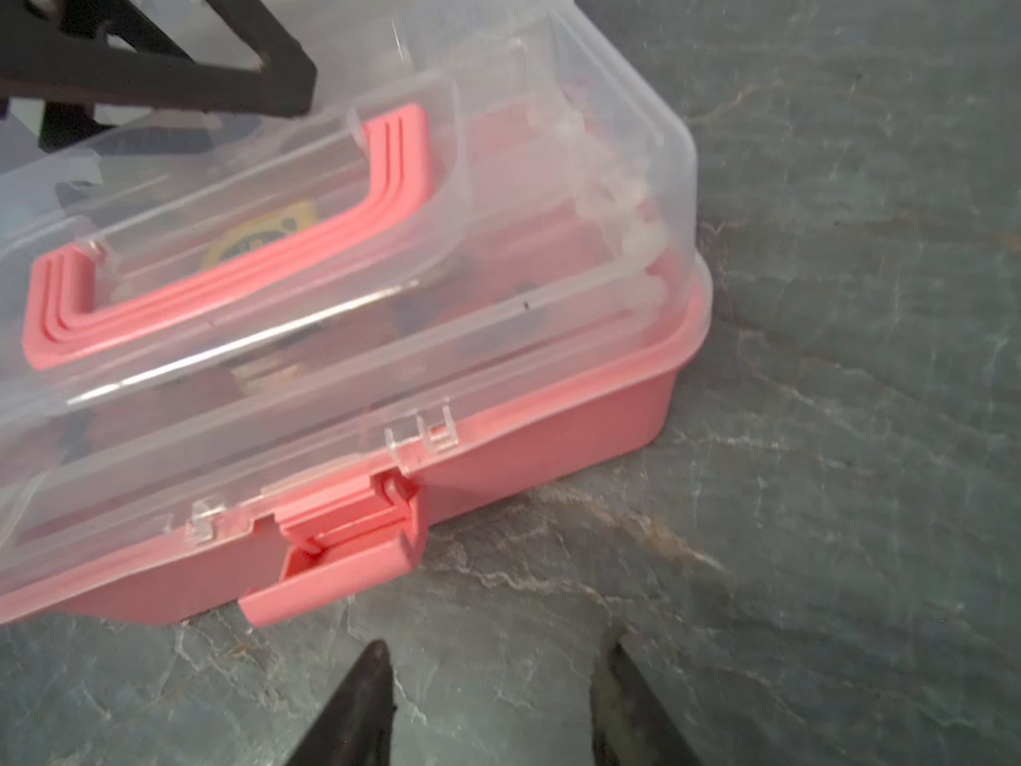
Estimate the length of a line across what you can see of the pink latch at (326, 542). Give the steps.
True size: about 3.1 cm
Endpoints: (309, 495), (347, 596)
Apparent size = sqrt((347 - 309)^2 + (596 - 495)^2) = 108 px
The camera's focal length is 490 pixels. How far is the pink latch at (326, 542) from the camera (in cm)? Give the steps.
Depth = focal length * true size / apparent size = 490 * 3.1 / 108 = 14.1 cm
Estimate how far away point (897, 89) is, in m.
0.289
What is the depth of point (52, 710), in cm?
21.8
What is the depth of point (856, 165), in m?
0.267
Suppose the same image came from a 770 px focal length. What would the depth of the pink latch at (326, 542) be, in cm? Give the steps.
Depth = focal length * true size / apparent size = 770 * 3.1 / 108 = 22.1 cm
